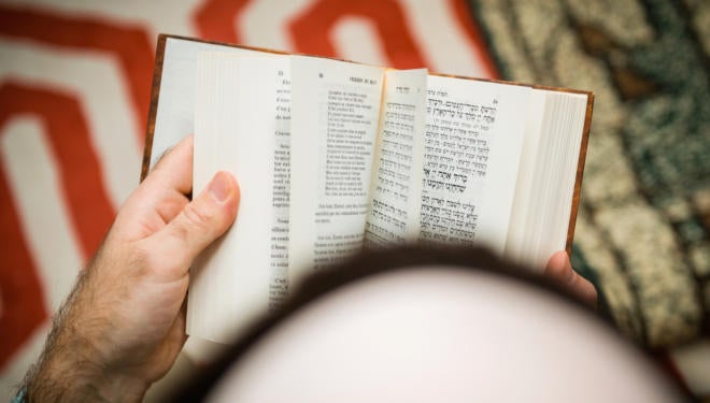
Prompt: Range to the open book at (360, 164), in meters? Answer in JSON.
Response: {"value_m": 0.242}

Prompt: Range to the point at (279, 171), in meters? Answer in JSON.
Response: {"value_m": 0.240}

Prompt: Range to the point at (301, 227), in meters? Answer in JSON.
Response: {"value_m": 0.234}

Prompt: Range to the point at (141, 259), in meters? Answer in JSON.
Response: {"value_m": 0.241}

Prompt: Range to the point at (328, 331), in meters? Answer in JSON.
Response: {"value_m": 0.103}

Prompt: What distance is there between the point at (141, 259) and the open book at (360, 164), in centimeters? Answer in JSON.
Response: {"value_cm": 12.0}

